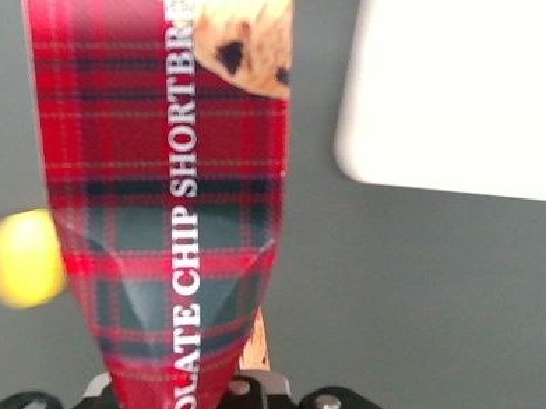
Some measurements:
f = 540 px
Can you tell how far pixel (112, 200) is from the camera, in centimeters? Estimated at 7.6 centimeters.
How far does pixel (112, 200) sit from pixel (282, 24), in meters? They're about 0.035 meters apart.
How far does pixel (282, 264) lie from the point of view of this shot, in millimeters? Roughly 503 millimeters.
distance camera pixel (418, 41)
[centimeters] Maybe 45.0 centimeters.
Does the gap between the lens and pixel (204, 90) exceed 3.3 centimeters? Yes.
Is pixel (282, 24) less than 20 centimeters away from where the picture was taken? Yes.
